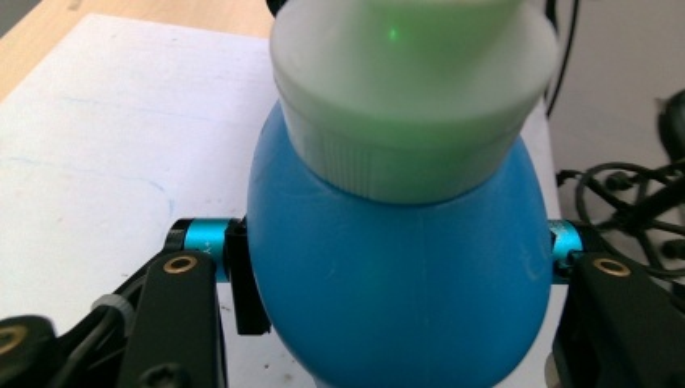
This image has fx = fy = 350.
If I'm looking through this camera, how far away is pixel 328,249? Tell me briefly.
Looks like 6.8 centimetres.
What's the camera depth reading for pixel 648,217? Answer in a sentence.
I'd estimate 96.3 centimetres.
how much further back is pixel 661,202 compared to pixel 364,304
Tell me briefly.
Estimated 84.7 centimetres.
Quick one: pixel 440,328 or pixel 47,143, which is farther out from the camera? Answer in a sentence.
That's pixel 47,143.
What's the distance from my viewpoint to pixel 26,125? Answer in a sentence.
Pixel 26,125 sits about 31.1 centimetres away.
What's the distance between pixel 440,328 and pixel 328,249? Tell me briefly.
Close to 2.5 centimetres.
